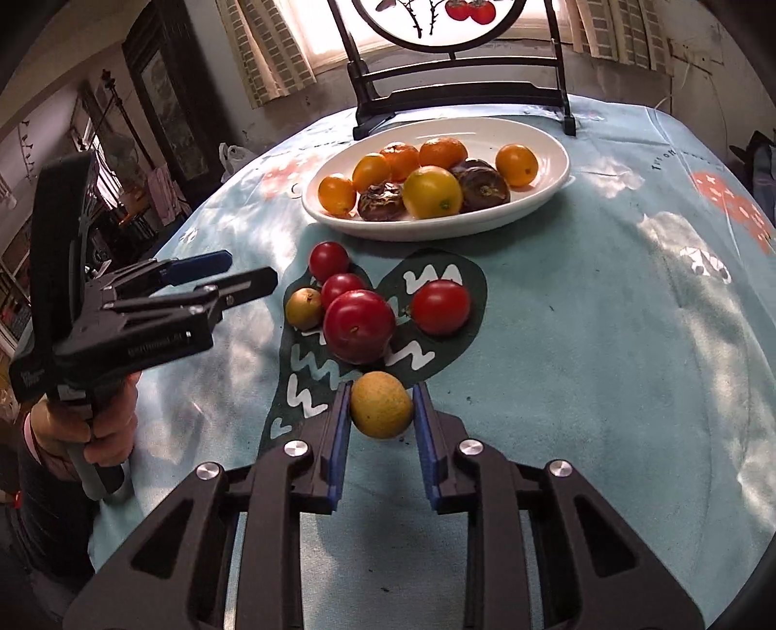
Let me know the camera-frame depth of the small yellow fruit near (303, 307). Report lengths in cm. 18.2 cm
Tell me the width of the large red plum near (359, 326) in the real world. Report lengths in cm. 3.6 cm
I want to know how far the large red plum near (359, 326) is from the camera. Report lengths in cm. 14.7 cm
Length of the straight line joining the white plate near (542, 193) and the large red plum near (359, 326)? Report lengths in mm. 145 mm
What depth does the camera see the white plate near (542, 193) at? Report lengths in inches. 6.5 in
